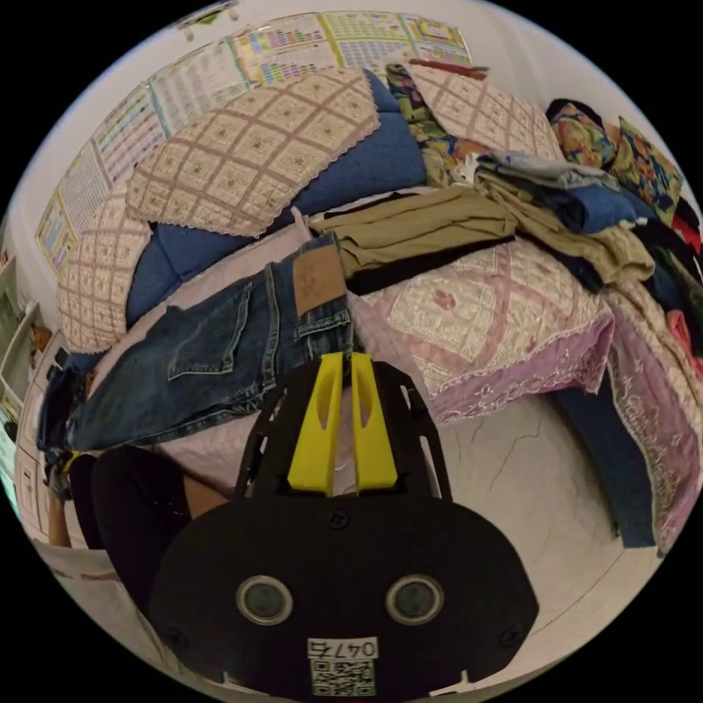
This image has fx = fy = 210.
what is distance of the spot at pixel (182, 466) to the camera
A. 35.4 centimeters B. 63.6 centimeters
A
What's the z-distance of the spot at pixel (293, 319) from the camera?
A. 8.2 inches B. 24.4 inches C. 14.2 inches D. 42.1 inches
C
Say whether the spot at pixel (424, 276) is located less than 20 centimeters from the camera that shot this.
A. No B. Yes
A
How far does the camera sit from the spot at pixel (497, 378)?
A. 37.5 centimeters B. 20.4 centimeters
A
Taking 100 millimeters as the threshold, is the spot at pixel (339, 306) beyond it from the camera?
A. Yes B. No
A
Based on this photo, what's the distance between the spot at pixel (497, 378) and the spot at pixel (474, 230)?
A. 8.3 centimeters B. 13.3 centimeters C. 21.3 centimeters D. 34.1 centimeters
D
